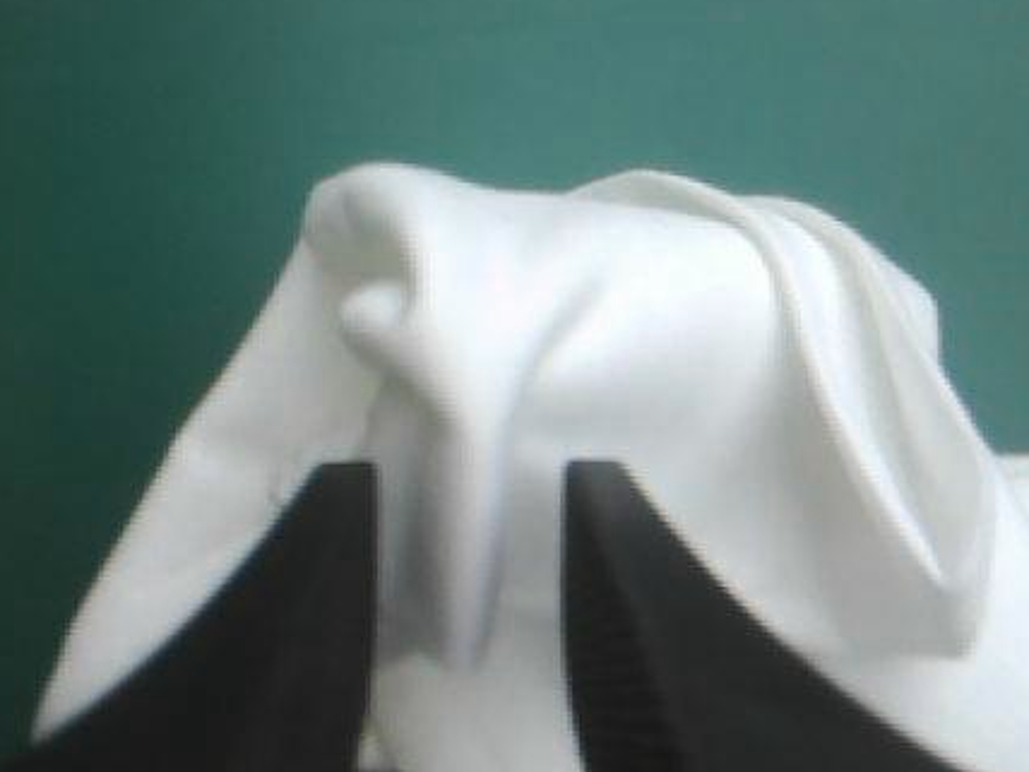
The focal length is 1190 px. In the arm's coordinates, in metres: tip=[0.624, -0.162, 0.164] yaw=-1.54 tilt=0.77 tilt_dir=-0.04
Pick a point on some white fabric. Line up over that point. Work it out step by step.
White fabric: at (809, 448)
Where the gripper would land: (454, 612)
Offset right in the picture ≈ 0.049 m
Offset up in the picture ≈ 0.019 m
Picture right, in the arm's axes = (cos(yaw), sin(yaw)) = (cos(-1.54), sin(-1.54)) = (0.031, -1.000)
Picture up, in the arm's axes = (-sin(yaw), cos(yaw)) = (1.000, 0.031)
Move = offset right · picture right + offset up · picture up = 0.049 · (0.031, -1.000) + 0.019 · (1.000, 0.031) = (0.021, -0.048) m
Target = tip + move = (0.624, -0.162) + (0.021, -0.048) = (0.645, -0.210) m
Distance to move = √(0.021² + (-0.048)²) = 0.052 m
Lined up before moving (within 0.02 m)? 0.052 ≥ 0.02, so no
